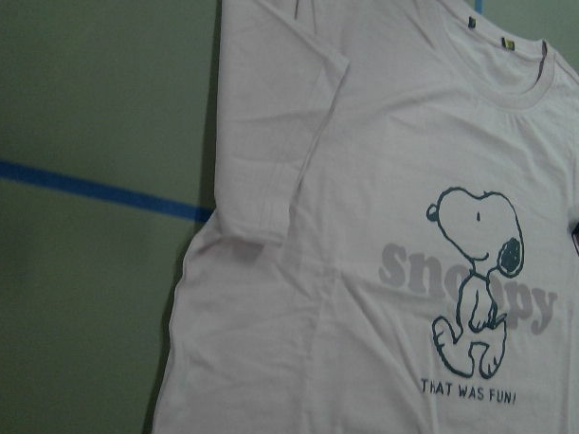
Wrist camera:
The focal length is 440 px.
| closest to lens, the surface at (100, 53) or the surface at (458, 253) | The surface at (100, 53) |
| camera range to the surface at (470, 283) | 38.5 centimetres |
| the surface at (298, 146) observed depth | 32.5 centimetres |
